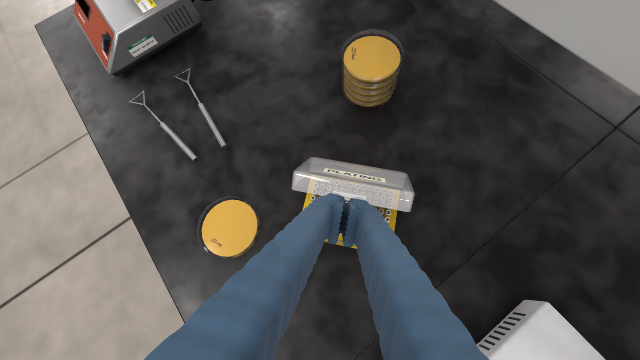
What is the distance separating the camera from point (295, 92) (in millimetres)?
497

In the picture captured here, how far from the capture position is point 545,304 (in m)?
0.30

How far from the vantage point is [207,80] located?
20.61 inches

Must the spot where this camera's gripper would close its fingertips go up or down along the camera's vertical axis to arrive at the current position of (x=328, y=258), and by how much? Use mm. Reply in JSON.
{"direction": "down", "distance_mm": 70}

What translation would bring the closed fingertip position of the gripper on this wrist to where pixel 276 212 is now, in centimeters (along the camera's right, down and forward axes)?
(-9.1, 0.8, 12.6)

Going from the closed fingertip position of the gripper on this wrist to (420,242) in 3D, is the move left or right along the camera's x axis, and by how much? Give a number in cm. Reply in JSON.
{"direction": "right", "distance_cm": 11.5}

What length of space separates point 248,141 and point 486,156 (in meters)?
0.38

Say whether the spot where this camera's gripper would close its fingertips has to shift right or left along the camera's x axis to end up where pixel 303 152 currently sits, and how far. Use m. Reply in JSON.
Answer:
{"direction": "left", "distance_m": 0.052}

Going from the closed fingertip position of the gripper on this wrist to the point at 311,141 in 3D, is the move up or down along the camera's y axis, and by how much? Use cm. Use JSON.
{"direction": "up", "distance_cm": 10.3}

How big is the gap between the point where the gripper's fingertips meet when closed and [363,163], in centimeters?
16.2

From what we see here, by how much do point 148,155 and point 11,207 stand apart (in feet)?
5.28

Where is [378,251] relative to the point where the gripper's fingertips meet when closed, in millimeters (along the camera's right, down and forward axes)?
(10, 3, -129)

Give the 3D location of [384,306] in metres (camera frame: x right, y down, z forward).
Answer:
(0.030, 0.059, 0.132)

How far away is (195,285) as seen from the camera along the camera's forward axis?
0.40 metres

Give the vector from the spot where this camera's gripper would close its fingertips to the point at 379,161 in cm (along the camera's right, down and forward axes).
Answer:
(6.8, -6.9, 14.0)

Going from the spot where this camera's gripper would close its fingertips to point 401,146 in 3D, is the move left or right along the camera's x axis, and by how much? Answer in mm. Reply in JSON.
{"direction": "right", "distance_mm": 103}

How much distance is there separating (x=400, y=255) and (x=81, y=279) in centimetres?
163.8

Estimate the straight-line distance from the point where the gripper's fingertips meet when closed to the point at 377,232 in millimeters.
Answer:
98

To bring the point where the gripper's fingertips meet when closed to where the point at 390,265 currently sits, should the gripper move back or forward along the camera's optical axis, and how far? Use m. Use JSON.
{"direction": "back", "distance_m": 0.153}

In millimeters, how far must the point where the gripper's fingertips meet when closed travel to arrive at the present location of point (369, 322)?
163
